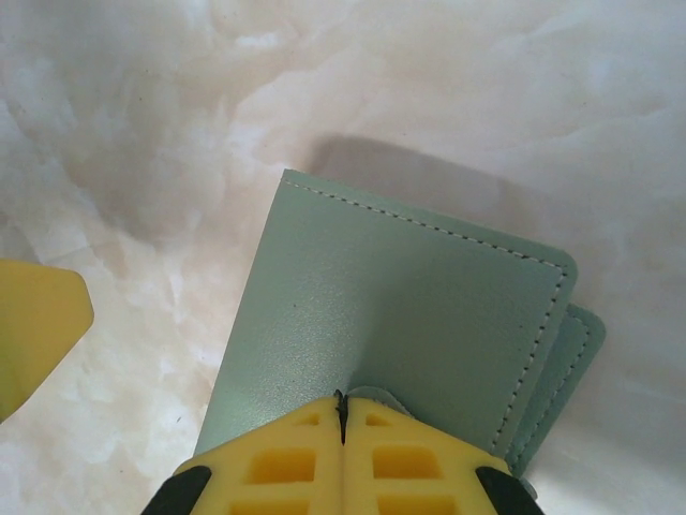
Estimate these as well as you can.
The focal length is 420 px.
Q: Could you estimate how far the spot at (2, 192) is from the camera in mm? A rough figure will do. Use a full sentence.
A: The distance from the camera to the spot at (2, 192) is 172 mm.
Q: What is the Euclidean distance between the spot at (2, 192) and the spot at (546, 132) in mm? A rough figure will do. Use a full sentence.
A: A string stretched from the spot at (2, 192) to the spot at (546, 132) would measure 201 mm.
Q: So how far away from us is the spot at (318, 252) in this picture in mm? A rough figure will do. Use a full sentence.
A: The image puts the spot at (318, 252) at a depth of 99 mm.
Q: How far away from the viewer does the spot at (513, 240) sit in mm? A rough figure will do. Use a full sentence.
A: The spot at (513, 240) has a depth from the camera of 82 mm.
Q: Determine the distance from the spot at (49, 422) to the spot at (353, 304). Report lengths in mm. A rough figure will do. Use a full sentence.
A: distance from the spot at (49, 422) to the spot at (353, 304) is roughly 153 mm
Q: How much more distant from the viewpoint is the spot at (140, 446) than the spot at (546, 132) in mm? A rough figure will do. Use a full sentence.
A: The distance from the camera to the spot at (140, 446) exceeds that to the spot at (546, 132) by 57 mm.
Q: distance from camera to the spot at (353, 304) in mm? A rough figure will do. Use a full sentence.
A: The estimated depth of the spot at (353, 304) from the camera is 96 mm.
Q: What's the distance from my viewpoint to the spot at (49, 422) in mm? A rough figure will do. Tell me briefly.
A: The depth of the spot at (49, 422) is 170 mm.
